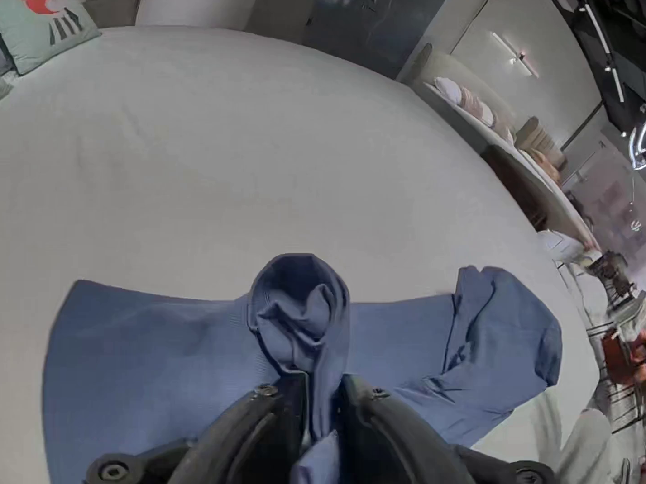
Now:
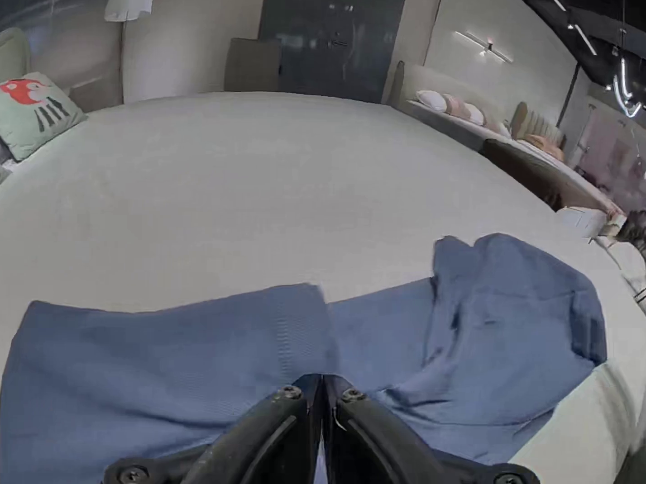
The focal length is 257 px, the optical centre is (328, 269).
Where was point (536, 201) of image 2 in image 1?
[525, 221]
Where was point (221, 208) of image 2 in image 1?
[271, 185]
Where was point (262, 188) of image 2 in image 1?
[308, 170]
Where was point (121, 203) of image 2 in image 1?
[155, 154]
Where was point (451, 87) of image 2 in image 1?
[471, 82]
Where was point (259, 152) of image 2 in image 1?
[299, 122]
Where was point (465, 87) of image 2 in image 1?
[485, 86]
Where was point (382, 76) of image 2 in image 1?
[405, 52]
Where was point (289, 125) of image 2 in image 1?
[323, 93]
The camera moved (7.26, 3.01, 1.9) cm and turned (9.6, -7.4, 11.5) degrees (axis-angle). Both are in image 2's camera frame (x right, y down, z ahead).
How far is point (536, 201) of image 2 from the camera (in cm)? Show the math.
Same point in image 1: (525, 221)
Lens distortion: too large to triangulate
Depth ≈ 51.9 cm
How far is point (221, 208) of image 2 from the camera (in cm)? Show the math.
Same point in image 1: (271, 185)
Lens distortion: too large to triangulate
Depth ≈ 23.9 cm
